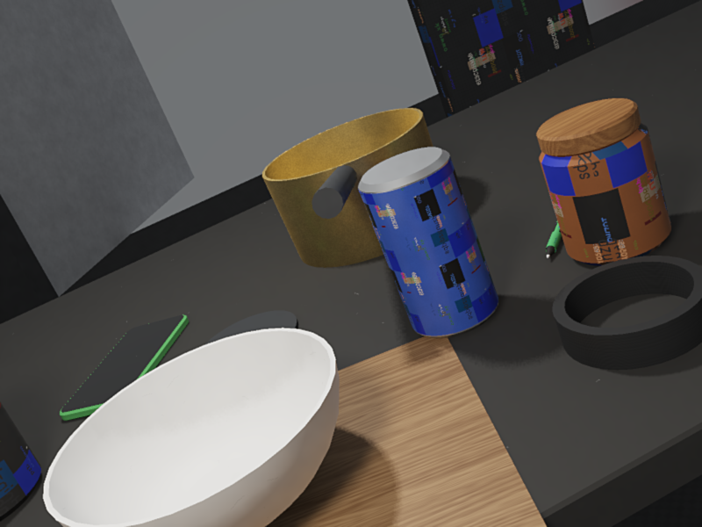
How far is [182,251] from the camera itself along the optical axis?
1.01 metres

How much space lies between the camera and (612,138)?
534mm

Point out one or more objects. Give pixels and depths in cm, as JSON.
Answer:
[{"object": "can", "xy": [430, 242], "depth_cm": 53.3}, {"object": "pot", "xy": [329, 151], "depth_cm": 88.0}]

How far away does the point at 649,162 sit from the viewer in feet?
1.80

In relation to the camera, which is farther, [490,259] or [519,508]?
[490,259]

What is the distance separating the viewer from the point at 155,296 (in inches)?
35.12

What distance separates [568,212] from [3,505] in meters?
0.45

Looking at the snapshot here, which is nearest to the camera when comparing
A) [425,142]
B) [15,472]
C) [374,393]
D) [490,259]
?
[374,393]

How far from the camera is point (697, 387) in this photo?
0.42 metres

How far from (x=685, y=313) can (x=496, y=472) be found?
0.14 m

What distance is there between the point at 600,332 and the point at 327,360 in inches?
6.26

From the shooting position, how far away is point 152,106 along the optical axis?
5.44 m

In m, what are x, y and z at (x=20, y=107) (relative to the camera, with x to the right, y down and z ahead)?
(-1.765, -0.832, 4.296)

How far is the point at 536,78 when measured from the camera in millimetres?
1138

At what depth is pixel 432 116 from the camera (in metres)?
4.77

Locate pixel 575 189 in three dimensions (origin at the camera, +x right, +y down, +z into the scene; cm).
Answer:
(15.4, -5.1, 55.3)

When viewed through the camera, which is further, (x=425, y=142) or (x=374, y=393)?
(x=425, y=142)

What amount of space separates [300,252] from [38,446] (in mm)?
299
